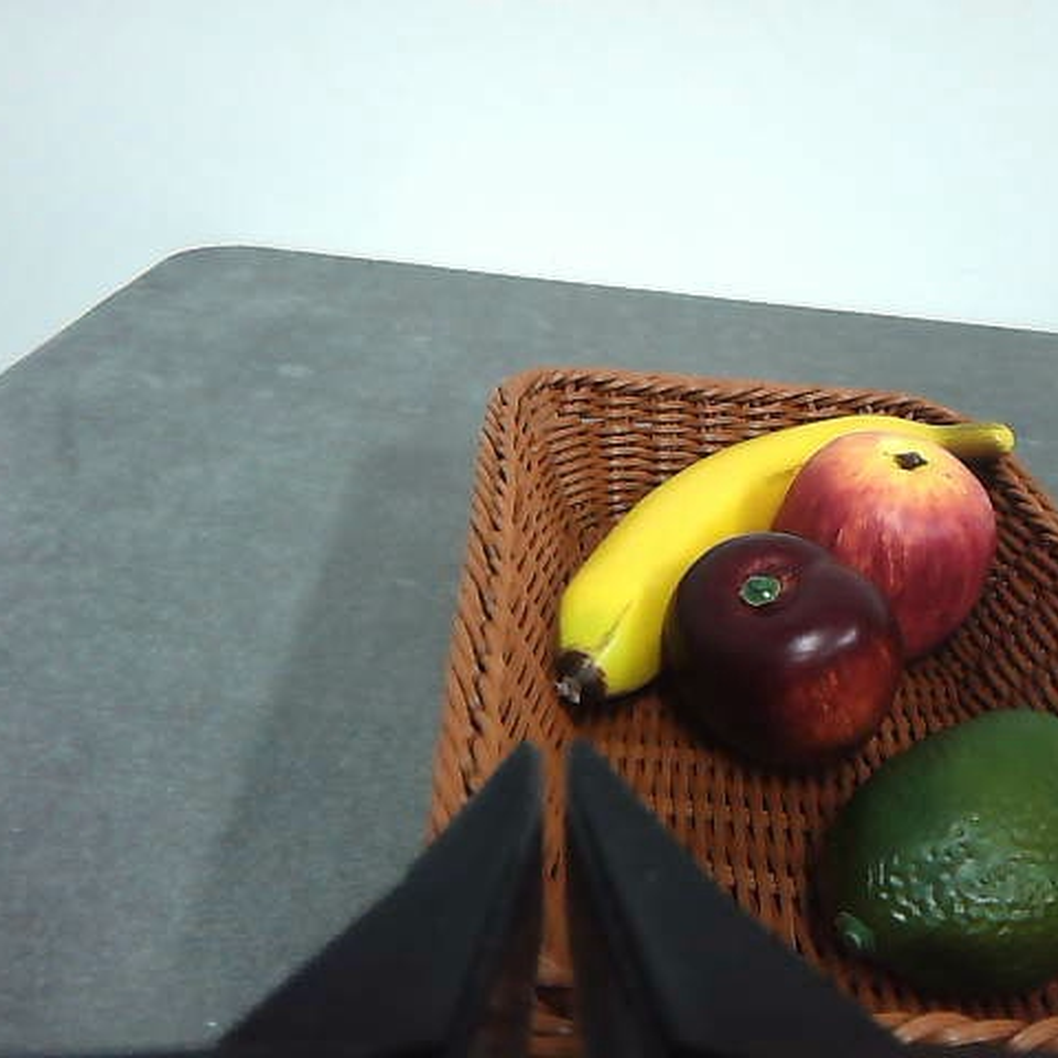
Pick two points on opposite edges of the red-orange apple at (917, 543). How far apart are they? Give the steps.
True size ≈ 6.8 cm
Endpoints: (821, 450), (975, 599)
Size in pixels = √((975 - 821)² + (599 - 450)²) = 214 px
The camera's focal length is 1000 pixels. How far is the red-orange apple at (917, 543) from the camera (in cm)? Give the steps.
Depth = focal length × true size / size in pixels = 1000 × 6.8 / 214 = 31.8 cm
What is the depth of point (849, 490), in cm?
31.9
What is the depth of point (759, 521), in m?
0.349
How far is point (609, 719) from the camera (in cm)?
30.0
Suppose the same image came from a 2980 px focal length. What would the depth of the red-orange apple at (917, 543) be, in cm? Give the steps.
Depth = focal length × true size / size in pixels = 2980 × 6.8 / 214 = 94.7 cm
